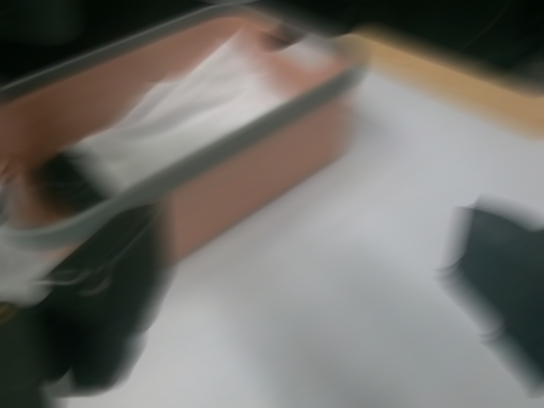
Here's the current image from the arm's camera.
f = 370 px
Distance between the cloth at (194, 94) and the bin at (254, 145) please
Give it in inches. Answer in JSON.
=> {"answer_in": 5.9}
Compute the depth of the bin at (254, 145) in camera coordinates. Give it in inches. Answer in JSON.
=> {"answer_in": 9.7}
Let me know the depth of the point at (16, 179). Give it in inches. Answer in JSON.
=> {"answer_in": 11.5}
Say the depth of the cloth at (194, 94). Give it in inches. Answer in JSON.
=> {"answer_in": 14.3}
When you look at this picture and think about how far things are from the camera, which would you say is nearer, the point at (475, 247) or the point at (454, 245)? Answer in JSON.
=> {"answer": "point at (475, 247)"}
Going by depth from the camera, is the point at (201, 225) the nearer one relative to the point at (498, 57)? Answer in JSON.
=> {"answer": true}
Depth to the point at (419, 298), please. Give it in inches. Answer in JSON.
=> {"answer_in": 9.3}
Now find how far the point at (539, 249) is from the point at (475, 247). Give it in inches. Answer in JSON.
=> {"answer_in": 0.7}
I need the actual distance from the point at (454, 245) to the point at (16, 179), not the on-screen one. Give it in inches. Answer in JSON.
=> {"answer_in": 13.3}
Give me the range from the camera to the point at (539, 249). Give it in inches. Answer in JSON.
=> {"answer_in": 2.7}
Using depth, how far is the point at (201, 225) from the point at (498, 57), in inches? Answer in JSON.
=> {"answer_in": 61.1}
